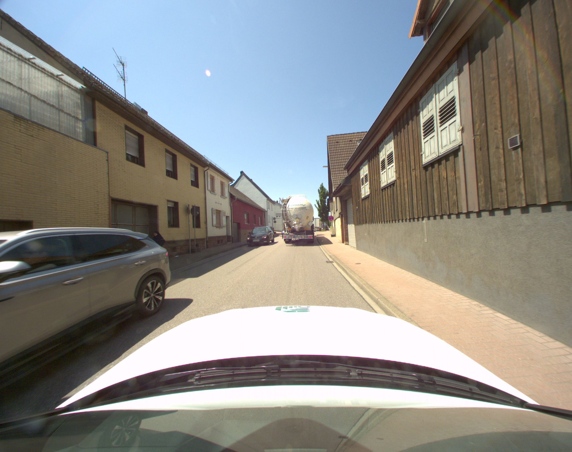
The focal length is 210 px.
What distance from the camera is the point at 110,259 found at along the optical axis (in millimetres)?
3231

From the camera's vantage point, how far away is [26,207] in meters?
5.33

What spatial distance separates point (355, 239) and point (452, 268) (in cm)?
737

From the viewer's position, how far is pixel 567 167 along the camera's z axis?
6.99 ft

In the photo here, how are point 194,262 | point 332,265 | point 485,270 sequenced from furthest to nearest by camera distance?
point 194,262 → point 332,265 → point 485,270

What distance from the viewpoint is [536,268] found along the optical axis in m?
2.50

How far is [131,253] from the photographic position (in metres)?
3.64

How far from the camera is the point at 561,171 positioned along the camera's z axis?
2175mm

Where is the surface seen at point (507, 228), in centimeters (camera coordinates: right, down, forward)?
(288, 5, 283)

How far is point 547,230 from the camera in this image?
2.37 m

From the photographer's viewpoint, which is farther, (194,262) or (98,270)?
(194,262)

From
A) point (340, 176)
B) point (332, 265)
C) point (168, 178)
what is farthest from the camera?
point (340, 176)

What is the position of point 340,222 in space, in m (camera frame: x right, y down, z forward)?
(3.96, -0.18, 16.69)

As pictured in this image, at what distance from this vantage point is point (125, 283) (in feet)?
11.2

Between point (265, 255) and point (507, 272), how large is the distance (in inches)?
364

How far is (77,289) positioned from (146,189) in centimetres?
863

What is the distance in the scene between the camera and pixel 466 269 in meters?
3.61

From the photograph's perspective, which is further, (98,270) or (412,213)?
(412,213)

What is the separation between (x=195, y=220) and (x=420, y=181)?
13.8 m

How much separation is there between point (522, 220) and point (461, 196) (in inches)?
39.6

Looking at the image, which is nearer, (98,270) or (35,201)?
(98,270)

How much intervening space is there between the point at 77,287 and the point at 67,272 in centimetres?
21

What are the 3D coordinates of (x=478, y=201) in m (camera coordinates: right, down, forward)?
(2.86, -0.34, 3.24)
